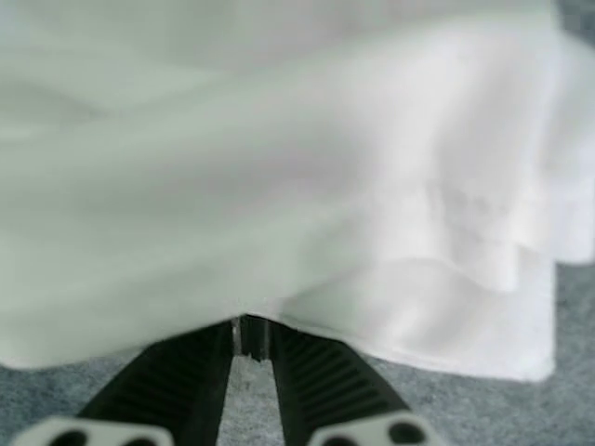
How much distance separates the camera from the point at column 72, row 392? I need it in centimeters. 16 centimeters
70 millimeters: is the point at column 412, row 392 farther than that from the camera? Yes
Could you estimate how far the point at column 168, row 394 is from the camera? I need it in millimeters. 87 millimeters
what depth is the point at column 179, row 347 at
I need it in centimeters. 10 centimeters
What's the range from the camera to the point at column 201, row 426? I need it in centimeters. 9 centimeters
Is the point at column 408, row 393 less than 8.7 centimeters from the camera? No
